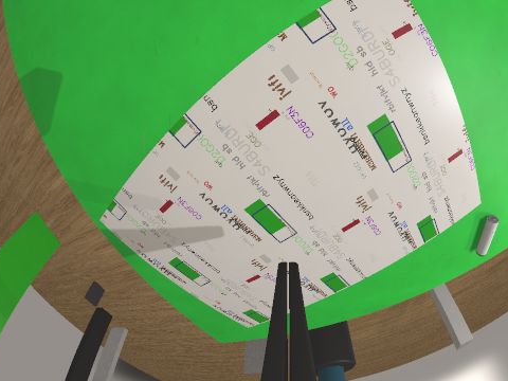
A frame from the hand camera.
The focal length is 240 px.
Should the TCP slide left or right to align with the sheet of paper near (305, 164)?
My answer: right.

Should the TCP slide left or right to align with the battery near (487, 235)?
My answer: right.

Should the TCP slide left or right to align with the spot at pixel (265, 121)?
My answer: left.

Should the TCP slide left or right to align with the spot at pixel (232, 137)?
My answer: left.

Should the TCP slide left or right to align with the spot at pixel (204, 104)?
My answer: left.

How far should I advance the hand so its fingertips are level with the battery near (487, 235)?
Estimated 1.6 inches.

